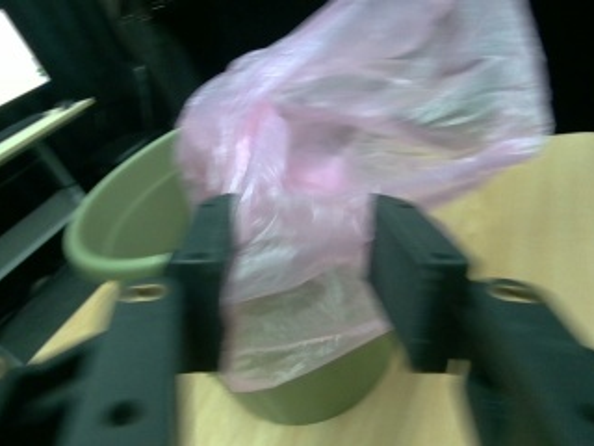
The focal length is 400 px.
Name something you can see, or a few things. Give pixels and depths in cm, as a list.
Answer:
- bag [351,140]: 12.6 cm

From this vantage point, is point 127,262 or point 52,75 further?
point 52,75

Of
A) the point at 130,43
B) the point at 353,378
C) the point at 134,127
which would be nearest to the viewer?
the point at 353,378

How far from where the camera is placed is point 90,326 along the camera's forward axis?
0.506 meters

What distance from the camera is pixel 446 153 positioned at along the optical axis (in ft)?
0.424

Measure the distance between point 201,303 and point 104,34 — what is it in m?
2.692

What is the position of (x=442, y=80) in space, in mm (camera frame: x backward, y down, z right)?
(-132, -46, 47)

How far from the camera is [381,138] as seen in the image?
0.127 metres

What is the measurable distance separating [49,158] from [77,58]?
2.171ft

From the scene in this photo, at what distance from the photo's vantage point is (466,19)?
0.137 metres

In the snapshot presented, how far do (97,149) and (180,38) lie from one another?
1.058 metres

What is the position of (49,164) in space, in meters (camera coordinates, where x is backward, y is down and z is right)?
(-1.854, -0.281, -1.190)

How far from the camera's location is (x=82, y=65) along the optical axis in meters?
2.153

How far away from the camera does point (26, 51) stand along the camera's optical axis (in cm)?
180.8

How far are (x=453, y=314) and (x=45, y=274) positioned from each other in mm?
2409

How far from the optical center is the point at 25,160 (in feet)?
6.035

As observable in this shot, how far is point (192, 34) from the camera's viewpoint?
4.447 ft

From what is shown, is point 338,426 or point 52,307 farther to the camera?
point 52,307
